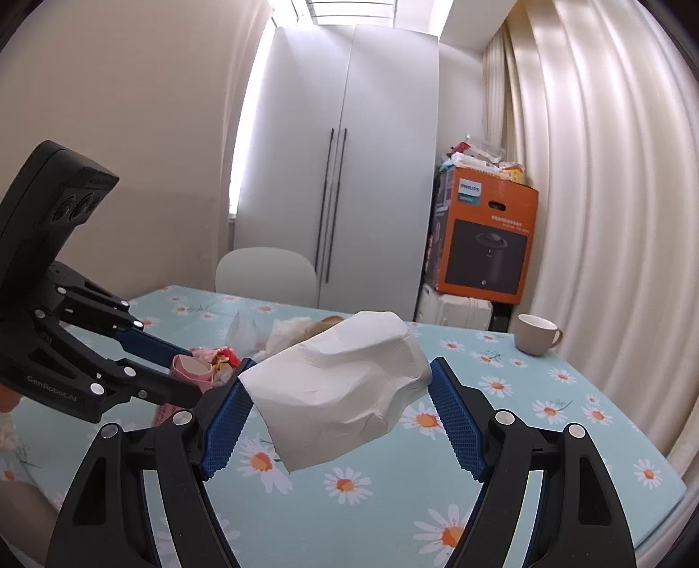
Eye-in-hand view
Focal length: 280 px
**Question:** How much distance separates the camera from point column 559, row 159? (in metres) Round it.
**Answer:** 0.82 m

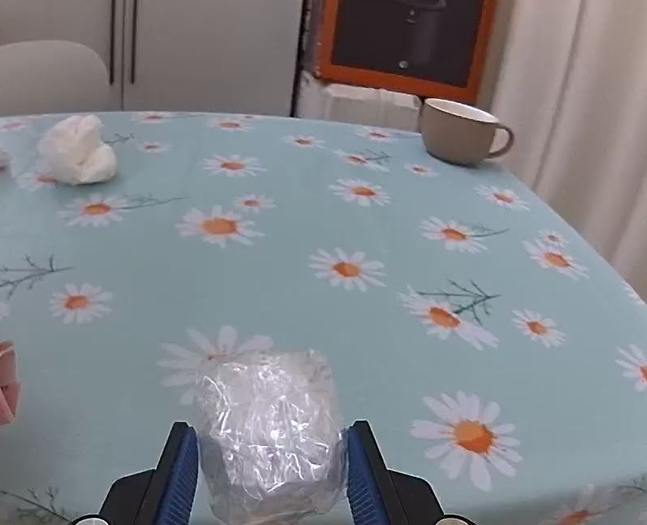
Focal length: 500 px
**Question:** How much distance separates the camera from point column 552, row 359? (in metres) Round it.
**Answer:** 0.30 m

